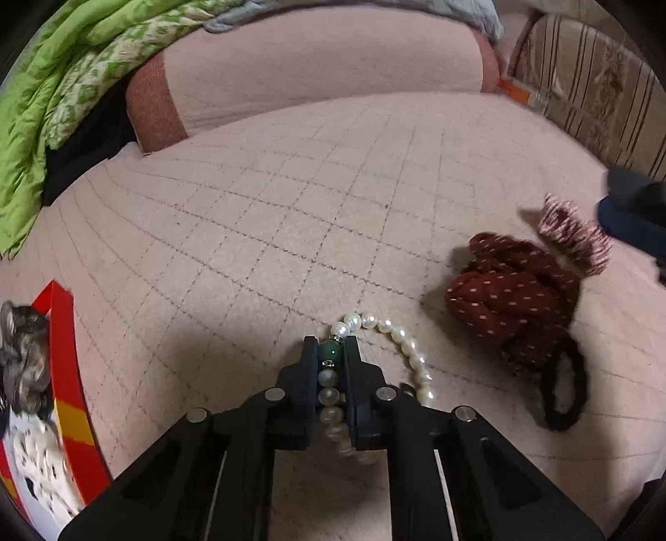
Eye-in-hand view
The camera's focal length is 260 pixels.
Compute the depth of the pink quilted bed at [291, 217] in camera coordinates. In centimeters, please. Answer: 17.9 cm
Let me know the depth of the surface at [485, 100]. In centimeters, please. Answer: 35.9 cm
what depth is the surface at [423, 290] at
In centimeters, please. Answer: 14.3 cm
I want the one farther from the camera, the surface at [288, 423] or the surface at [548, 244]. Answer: the surface at [548, 244]
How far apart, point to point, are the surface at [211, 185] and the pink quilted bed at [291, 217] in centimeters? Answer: 10.0 cm
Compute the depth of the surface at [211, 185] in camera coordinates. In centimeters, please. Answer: 21.2 cm
